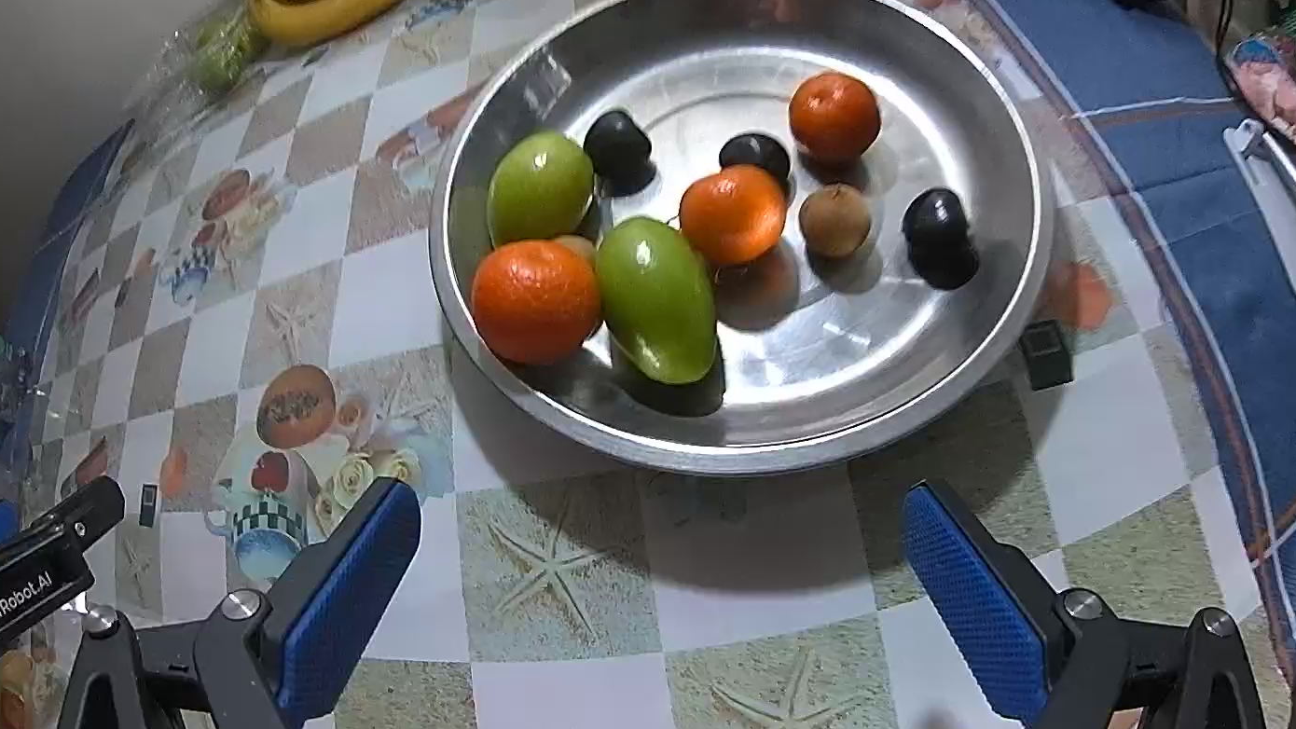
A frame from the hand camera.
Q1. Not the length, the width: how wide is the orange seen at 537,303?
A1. 0.039 metres

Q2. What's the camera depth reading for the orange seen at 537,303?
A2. 0.160 metres

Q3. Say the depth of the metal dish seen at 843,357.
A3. 0.184 metres

